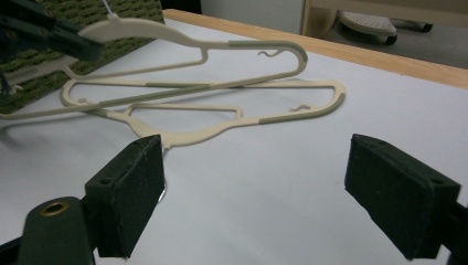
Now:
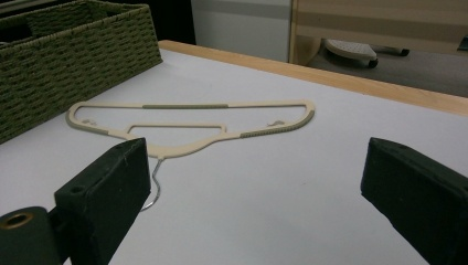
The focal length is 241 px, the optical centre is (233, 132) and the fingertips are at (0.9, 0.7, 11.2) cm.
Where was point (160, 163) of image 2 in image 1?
[166, 152]
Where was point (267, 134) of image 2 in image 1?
[290, 120]
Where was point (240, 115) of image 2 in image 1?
[258, 97]
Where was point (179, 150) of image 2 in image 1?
[188, 138]
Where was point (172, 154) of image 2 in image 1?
[180, 141]
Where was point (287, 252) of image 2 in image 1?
out of view
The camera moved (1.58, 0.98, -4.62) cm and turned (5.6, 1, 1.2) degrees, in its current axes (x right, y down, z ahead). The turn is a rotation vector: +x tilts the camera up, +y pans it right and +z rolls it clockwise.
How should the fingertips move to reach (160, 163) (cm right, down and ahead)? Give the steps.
In image 1: (166, 152)
Lens distortion: small
Without the rotation = (166, 152) rotated by (-5.6, -1, -1.2) degrees = (161, 178)
Parallax in y = 178 − 163 = 15 px
Pixels from centre = 178 − 132 = 46 px
Depth = (focal length × move down − pixels from centre × move ahead) ÷ parallax = (241 × 0.98 − 46 × (-4.62)) ÷ 15 = (236.18 − (-212.52)) ÷ 15 = 448.7 ÷ 15 = 29.9 cm
Right of the camera = (x − centre x) × depth ÷ focal length = (160 − 233) × 29.9 ÷ 241 = -9.1 cm
Down from the camera = (y − centre y) × depth ÷ focal length = (163 − 132) × 29.9 ÷ 241 = 3.8 cm
From the fingertips = (right, down, depth) − fingertips = (-9.1, 3.8, 29.9) − (0.9, 0.7, 11.2) = (-10.0, 3.1, 18.7) cm
Between the fingers? no
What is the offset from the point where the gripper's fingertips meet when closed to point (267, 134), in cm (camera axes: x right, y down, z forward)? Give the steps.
In image 1: (290, 120)
Lens distortion: small
Without the rotation = (290, 120) rotated by (-5.6, -1, -1.2) degrees = (286, 142)
Parallax in x = 286 − 267 = 19 px
Pixels from centre = 286 − 233 = 53 px
Depth = (focal length × move right − pixels from centre × move ahead) ÷ parallax = (241 × 1.58 − 53 × (-4.62)) ÷ 19 = (380.78 − (-244.86)) ÷ 19 = 625.64 ÷ 19 = 32.9 cm
Right of the camera = (x − centre x) × depth ÷ focal length = (267 − 233) × 32.9 ÷ 241 = 4.6 cm
Down from the camera = (y − centre y) × depth ÷ focal length = (134 − 132) × 32.9 ÷ 241 = 0.3 cm
From the fingertips = (right, down, depth) − fingertips = (4.6, 0.3, 32.9) − (0.9, 0.7, 11.2) = (3.7, -0.4, 21.7) cm
Between the fingers? no
